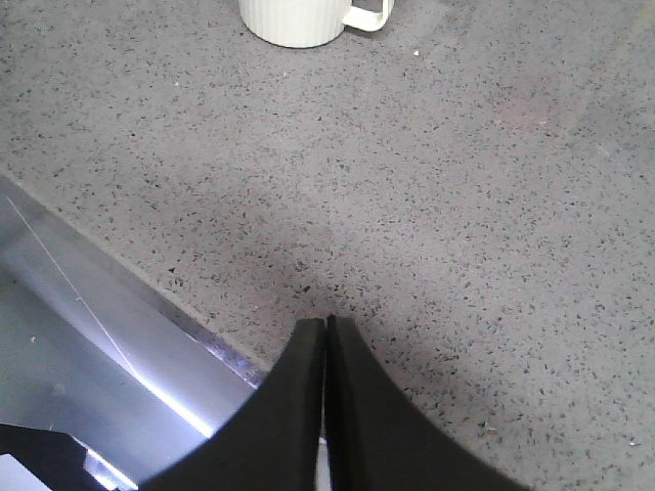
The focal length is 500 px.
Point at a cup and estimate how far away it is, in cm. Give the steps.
Pixel: (288, 23)
Endpoints: (246, 24), (384, 24)
Size in the image = 384 - 246 = 138 px
Physical size ~ 9.0 cm
Distance from the camera = focal length * physical size / size in the image = 500 * 9.0 / 138 = 32.6 cm
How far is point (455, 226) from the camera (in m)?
0.272
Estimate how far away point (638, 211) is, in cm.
29.4
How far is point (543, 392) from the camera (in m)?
0.229
